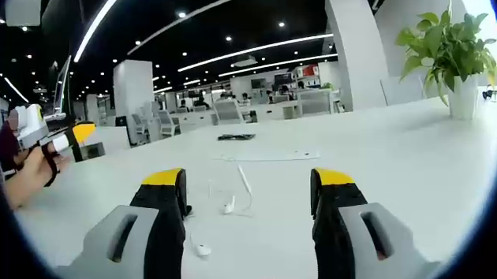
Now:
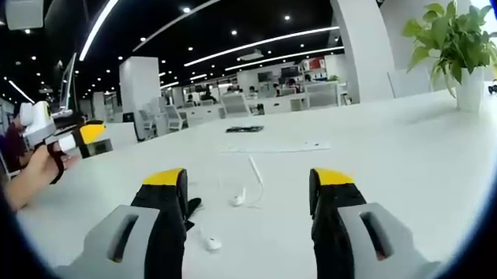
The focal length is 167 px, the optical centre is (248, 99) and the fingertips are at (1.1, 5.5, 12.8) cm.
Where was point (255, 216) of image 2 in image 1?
[247, 223]
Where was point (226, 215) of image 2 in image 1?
[217, 222]
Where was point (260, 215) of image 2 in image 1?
[252, 222]
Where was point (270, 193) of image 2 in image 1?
[261, 201]
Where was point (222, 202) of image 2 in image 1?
[212, 210]
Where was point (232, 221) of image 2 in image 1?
[223, 227]
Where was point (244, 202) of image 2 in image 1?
[234, 210]
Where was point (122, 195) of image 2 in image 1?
[116, 198]
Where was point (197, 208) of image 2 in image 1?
[188, 215]
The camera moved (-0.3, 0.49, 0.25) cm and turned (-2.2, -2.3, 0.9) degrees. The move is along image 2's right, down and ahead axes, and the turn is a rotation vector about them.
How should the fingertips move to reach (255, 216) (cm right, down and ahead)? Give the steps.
Match in image 1: (247, 223)
Lens distortion: too large to triangulate
Estimated depth ≈ 16.0 cm
Right of the camera ≈ 0.9 cm
Down from the camera ≈ 13.6 cm
Offset = (right, down, depth) - fingertips = (0.9, 13.6, 16.0) - (1.1, 5.5, 12.8) = (-0.2, 8.1, 3.2) cm
Between the fingers? no
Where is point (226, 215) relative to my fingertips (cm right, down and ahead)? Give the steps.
Match in image 1: (217, 222)
Lens distortion: too large to triangulate
Estimated depth ≈ 16.5 cm
Right of the camera ≈ -2.6 cm
Down from the camera ≈ 14.0 cm
Offset = (right, down, depth) - fingertips = (-2.6, 14.0, 16.5) - (1.1, 5.5, 12.8) = (-3.7, 8.5, 3.7) cm
Between the fingers? no
